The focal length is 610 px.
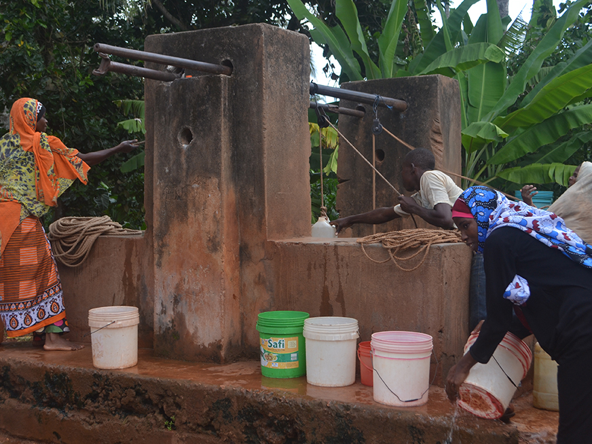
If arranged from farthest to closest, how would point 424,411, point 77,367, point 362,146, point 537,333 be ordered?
1. point 362,146
2. point 77,367
3. point 424,411
4. point 537,333

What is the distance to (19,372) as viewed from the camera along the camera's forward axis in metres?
4.66

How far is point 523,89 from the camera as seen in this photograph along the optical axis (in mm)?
9035

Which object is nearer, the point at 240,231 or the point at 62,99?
the point at 240,231

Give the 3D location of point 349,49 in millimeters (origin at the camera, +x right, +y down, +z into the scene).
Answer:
(894, -2862, 10147)

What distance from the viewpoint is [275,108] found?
4.50 m

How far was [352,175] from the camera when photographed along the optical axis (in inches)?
247

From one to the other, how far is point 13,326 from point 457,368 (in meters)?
3.59

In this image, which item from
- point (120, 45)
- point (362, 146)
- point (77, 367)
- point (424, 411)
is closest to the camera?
point (424, 411)

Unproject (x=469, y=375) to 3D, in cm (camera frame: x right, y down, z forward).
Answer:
(90, 80, 319)

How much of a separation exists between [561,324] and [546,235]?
0.39 m

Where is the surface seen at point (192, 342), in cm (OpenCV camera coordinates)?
(-76, 88, 450)

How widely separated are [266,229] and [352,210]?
201cm

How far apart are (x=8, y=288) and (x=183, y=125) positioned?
195 cm

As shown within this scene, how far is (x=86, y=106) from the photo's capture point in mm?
7922

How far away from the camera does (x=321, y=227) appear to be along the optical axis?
5089 millimetres

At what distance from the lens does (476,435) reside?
3124 mm

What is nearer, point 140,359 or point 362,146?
point 140,359

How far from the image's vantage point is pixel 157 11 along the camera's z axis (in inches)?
446

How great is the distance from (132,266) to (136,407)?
4.07 feet

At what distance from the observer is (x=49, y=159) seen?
16.0ft

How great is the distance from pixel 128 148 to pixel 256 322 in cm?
170

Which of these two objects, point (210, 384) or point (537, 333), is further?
point (210, 384)
